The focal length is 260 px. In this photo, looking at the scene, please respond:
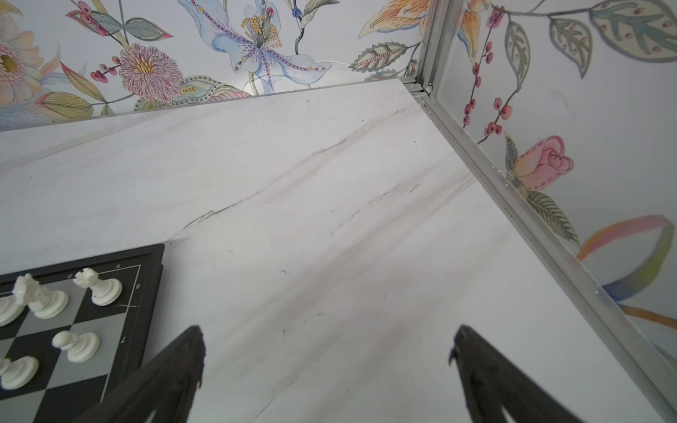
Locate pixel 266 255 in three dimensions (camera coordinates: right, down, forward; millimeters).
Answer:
(-66, 36, 231)

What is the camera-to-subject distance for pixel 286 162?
304 mm

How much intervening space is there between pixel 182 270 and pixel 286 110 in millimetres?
247

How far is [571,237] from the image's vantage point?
284 mm

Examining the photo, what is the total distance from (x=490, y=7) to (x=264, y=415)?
1.537ft

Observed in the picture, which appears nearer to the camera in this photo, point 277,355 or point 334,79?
point 277,355

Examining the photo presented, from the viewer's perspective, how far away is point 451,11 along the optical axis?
14.90 inches

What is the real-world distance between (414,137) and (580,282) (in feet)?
0.705

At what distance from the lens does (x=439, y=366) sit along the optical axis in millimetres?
183

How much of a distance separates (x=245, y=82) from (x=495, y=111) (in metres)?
0.391

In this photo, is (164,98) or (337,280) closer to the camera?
(337,280)

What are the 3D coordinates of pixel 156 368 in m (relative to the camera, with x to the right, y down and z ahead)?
(-0.051, 0.041, 0.072)

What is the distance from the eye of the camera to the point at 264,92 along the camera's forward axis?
0.442 metres

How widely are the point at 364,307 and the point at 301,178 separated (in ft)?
0.482

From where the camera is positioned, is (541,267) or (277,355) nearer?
(277,355)

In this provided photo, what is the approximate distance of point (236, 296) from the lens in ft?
0.685

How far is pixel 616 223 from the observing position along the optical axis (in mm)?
243

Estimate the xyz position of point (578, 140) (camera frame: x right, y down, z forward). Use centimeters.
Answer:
(23.4, -6.6, 25.9)

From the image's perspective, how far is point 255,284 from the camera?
21.5 centimetres

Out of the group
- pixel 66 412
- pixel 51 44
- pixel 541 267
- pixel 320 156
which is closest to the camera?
pixel 66 412

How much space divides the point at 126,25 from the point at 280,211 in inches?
14.14

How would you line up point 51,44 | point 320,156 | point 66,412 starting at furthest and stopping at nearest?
point 51,44, point 320,156, point 66,412

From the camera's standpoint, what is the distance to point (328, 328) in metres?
0.196
